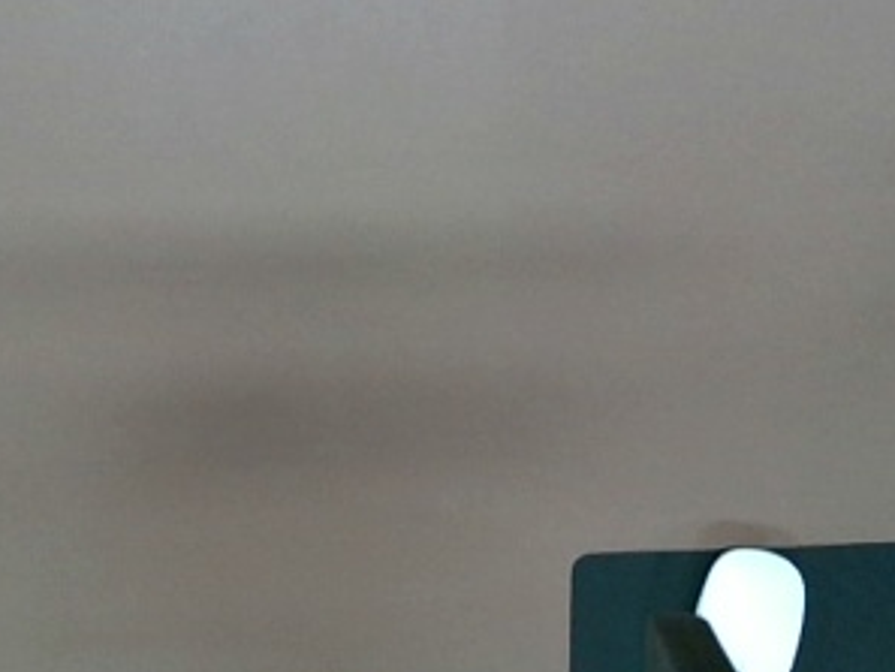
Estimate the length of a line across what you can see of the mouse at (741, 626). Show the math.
Real size ≈ 6.1 cm
Endpoints: (698, 612), (798, 645)
Apparent size = √((798 - 698)² + (645 - 612)²) = 105 px
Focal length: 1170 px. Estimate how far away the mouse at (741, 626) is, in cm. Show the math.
Depth = focal length · real size / apparent size = 1170 · 6.1 / 105 = 68.0 cm
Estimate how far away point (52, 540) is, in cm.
63.4
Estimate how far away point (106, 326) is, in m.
0.61
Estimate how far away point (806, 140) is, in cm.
60.8
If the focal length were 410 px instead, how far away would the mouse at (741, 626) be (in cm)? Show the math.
Depth = focal length · real size / apparent size = 410 · 6.1 / 105 = 23.8 cm
